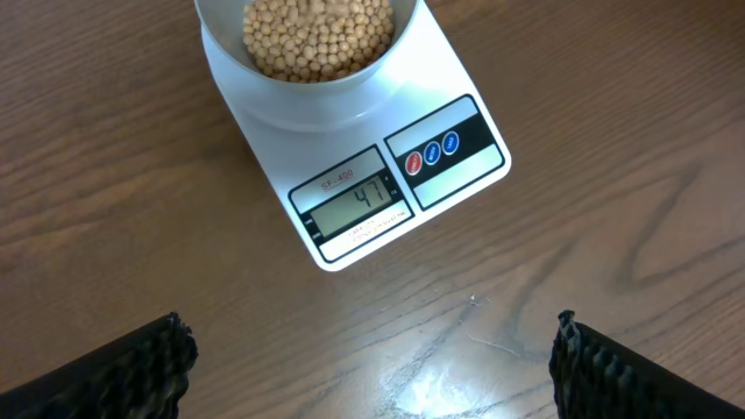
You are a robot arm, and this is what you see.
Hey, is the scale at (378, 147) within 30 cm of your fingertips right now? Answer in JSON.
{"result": true}

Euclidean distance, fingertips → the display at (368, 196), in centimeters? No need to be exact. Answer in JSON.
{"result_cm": 16}

